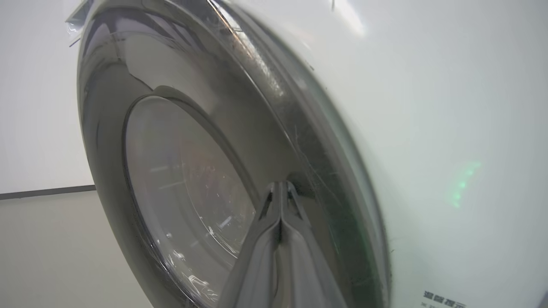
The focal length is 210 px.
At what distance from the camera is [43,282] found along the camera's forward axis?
0.697m

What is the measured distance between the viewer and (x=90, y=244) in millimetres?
864

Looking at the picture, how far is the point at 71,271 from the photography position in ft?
2.449

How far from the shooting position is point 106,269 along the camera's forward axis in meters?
0.756

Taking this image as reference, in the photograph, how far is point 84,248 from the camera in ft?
2.753

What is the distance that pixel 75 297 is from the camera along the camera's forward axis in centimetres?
64.5

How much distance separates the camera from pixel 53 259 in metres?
0.789

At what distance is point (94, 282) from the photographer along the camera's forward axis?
0.707 m
